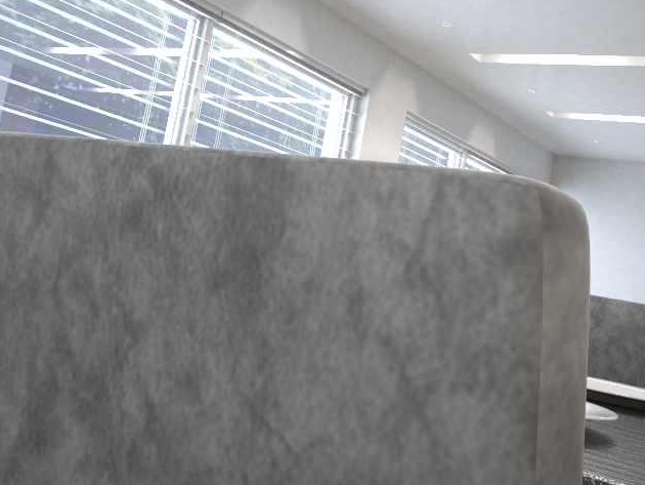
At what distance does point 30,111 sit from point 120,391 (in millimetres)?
4124

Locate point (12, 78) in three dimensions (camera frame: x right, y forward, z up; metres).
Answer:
(-1.47, 4.16, 0.77)

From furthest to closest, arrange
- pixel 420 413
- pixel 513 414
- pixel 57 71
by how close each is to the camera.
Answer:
pixel 57 71, pixel 420 413, pixel 513 414

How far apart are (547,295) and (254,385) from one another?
13 centimetres

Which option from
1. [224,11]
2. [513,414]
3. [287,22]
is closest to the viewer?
[513,414]

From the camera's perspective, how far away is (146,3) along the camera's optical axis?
4828mm

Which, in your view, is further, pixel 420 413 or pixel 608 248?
pixel 608 248

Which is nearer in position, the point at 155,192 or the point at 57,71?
the point at 155,192

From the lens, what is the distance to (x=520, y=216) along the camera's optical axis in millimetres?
311

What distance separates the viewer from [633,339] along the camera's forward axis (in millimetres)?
1422

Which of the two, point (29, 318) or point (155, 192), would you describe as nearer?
point (155, 192)

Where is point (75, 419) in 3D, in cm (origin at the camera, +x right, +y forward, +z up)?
(-12, 45, -9)

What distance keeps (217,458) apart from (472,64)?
6.81 metres

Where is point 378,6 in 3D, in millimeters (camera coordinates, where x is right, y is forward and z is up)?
(372, 5862, 1546)

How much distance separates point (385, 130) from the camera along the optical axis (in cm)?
695

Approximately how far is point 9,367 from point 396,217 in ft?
0.84

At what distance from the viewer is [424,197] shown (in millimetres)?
332

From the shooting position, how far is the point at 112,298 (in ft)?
1.43

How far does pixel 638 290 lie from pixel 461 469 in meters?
9.96

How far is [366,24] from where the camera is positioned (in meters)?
6.32

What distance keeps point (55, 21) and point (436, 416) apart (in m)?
4.37

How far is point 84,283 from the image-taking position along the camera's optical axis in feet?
1.47

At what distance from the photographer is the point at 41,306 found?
470 millimetres
